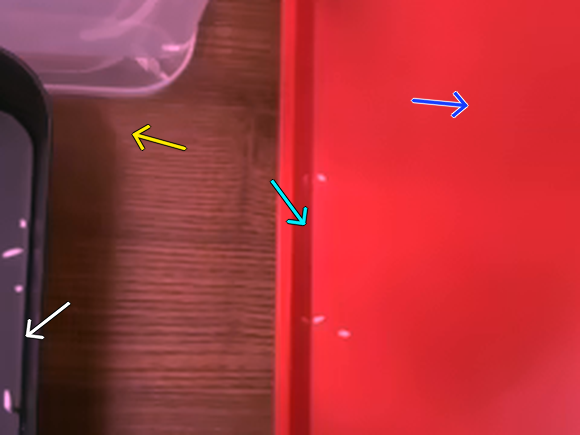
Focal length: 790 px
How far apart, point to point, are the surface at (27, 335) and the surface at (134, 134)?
0.077 m
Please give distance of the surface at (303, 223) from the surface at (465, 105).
0.082 m
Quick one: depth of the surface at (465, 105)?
0.307 m
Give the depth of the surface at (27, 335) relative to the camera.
0.261 m
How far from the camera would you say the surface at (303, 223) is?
0.286 m
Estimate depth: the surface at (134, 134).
0.284 m
